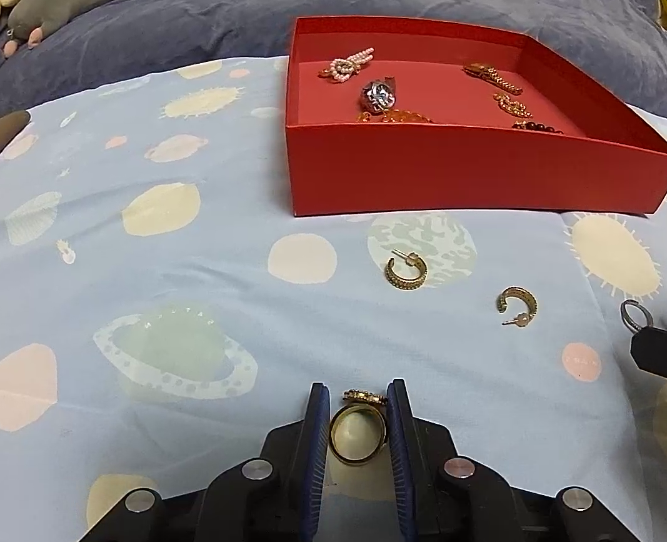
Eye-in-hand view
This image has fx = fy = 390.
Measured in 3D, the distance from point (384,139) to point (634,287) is 151 mm.
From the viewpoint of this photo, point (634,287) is 161 mm away.
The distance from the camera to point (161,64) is 688 mm.
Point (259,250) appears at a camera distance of 172 mm.
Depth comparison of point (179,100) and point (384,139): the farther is point (179,100).
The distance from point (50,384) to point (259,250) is 112 mm.
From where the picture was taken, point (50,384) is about 125 mm away.
